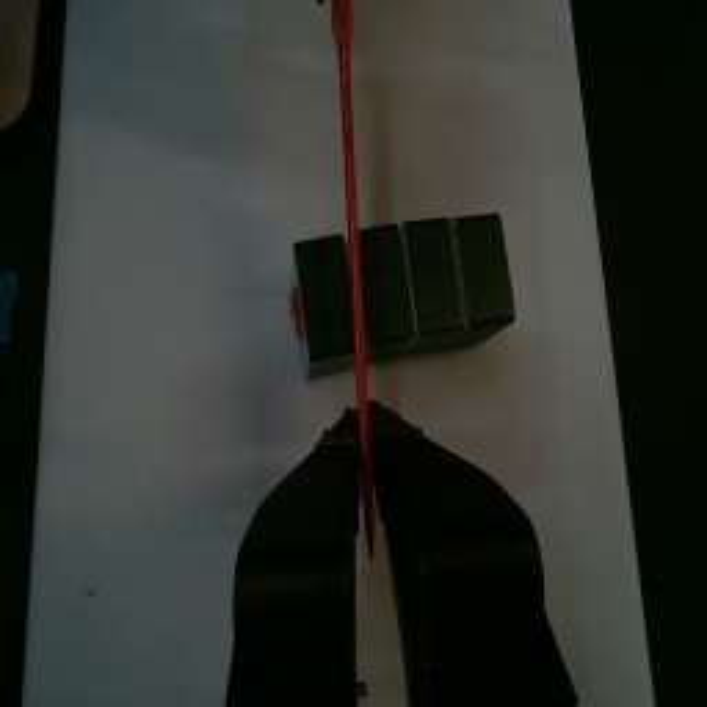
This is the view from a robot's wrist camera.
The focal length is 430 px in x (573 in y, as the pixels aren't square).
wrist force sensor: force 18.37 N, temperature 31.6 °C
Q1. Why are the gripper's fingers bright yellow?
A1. They aren't yellow; they're black.

Q2. What distance separates the point at column 415, row 285 from the camera?
A2. 0.153 m

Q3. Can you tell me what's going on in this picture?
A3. A black gripper holds a thin red strand or stick above a white surface, where a row of dark green blocks sits.

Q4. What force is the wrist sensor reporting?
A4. 18.37 N

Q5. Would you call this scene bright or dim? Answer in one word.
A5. Dim

Q6. Does the spot at pixel column 440, row 191 lie beyond 0.081 m of the camera? Answer yes or no.
A6. Yes

